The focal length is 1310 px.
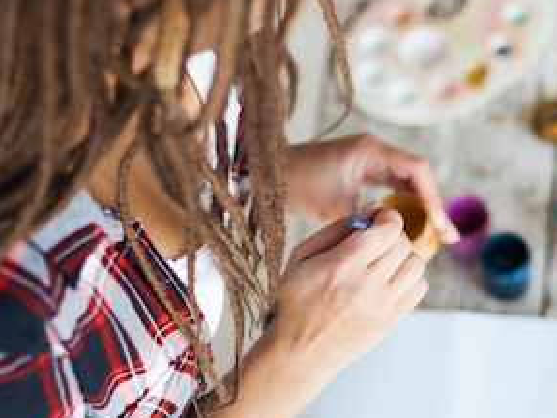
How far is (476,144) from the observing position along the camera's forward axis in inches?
57.0

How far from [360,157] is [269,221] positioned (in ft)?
0.90

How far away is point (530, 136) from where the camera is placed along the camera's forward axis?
1443 millimetres

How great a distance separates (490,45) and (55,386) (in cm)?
84

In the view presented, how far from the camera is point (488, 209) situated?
4.59 ft

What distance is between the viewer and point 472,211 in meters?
1.38

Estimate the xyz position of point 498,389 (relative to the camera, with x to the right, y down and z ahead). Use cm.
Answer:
(22, 18, 128)

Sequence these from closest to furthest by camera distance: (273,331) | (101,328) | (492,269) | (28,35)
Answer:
(28,35)
(101,328)
(273,331)
(492,269)

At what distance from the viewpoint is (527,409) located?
126 cm

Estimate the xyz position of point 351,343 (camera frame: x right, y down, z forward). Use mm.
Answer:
(57, 107, 1036)

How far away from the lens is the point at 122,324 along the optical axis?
2.92 feet

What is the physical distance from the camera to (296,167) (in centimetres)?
126

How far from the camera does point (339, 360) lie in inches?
41.0

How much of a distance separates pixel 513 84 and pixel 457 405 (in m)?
0.40

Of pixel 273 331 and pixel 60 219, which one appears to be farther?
pixel 273 331

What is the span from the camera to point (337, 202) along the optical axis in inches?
49.2

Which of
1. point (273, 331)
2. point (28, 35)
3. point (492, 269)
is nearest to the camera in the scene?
point (28, 35)

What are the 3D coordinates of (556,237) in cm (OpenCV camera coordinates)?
(29, 3, 137)

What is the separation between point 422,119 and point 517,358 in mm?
311

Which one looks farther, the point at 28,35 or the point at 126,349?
the point at 126,349

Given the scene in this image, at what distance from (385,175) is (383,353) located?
0.20m

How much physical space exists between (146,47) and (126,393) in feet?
0.87

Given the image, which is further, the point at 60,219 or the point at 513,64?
the point at 513,64
